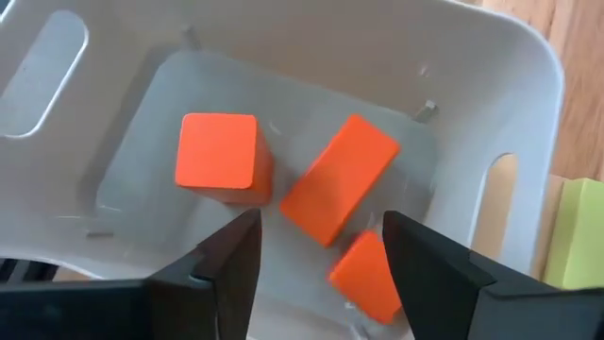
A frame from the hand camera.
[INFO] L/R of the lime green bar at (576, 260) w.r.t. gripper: Right
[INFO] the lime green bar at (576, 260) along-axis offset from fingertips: 1.3 inches
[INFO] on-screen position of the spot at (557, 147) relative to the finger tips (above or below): Above
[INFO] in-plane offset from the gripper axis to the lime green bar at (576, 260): Right by 5.0 inches, down by 1.5 inches
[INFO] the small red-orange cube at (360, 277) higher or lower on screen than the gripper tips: Lower
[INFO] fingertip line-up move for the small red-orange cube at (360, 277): Right by 0.5 inches, down by 1.3 inches
